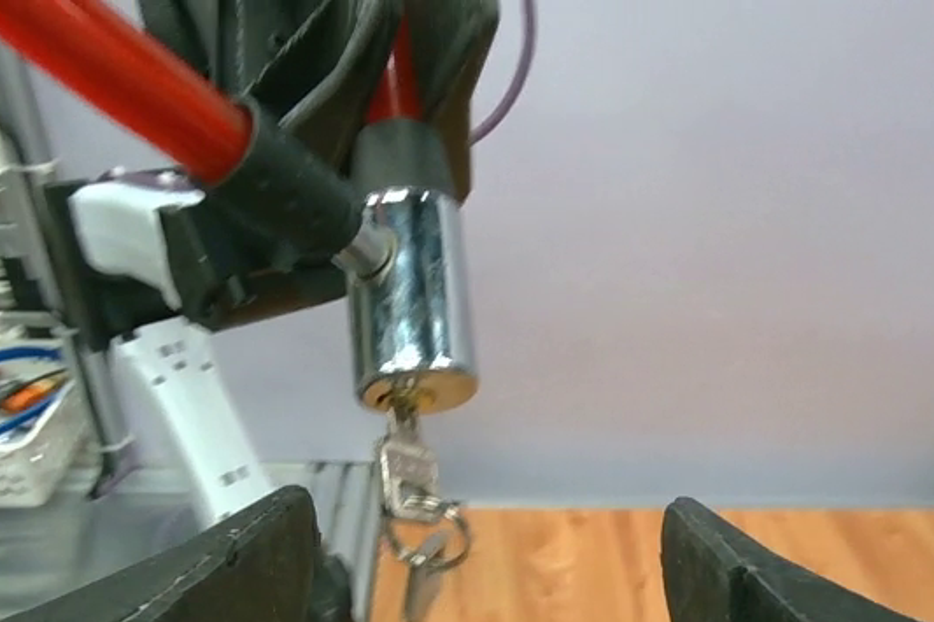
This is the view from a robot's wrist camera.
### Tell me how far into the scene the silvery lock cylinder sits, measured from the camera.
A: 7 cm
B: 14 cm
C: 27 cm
B

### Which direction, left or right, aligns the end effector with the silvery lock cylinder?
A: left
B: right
A

